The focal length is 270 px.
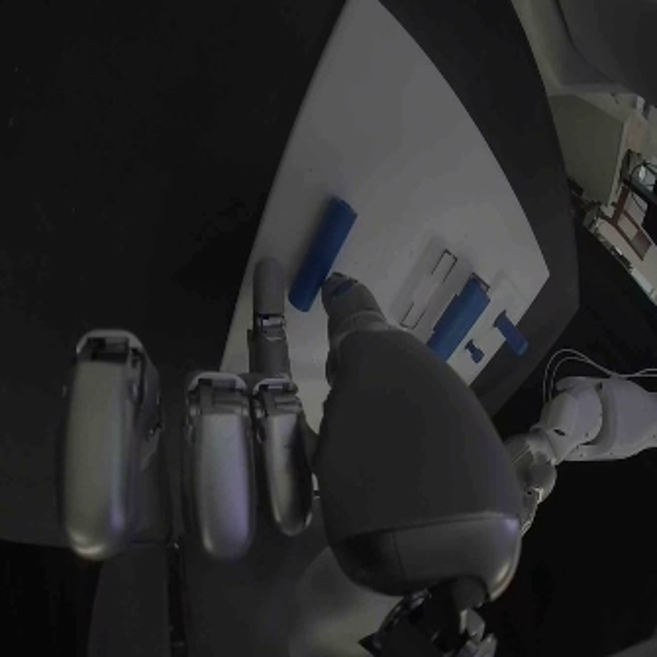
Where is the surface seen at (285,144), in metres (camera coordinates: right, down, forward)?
(-0.019, -0.068, 0.110)

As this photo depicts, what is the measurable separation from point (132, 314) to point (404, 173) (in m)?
0.167

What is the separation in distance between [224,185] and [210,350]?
8.3 centimetres

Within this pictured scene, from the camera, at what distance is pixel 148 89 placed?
0.074 meters

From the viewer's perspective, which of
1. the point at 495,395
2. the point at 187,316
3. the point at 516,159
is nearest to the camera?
the point at 187,316

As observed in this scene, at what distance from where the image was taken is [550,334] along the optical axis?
502mm

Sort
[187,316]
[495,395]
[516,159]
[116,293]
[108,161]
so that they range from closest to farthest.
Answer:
[108,161], [116,293], [187,316], [516,159], [495,395]

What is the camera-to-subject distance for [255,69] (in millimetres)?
88

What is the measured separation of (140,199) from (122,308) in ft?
0.169

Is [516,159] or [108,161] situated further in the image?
[516,159]

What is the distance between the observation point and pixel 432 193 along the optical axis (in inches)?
6.20

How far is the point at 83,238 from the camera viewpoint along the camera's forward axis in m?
0.089

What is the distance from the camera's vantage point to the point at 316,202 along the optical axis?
0.132 meters

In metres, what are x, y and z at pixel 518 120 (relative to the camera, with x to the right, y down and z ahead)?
(0.146, -0.129, 0.150)

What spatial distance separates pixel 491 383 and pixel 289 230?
48.2 centimetres

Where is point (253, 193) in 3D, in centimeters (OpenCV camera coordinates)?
(-3.5, -5.2, 11.7)

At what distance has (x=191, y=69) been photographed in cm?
7.7

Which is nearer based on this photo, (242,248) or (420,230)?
(242,248)

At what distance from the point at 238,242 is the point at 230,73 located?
0.065 metres

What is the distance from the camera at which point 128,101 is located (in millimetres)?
72

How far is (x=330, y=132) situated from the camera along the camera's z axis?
0.114m

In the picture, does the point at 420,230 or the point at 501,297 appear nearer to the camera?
the point at 420,230
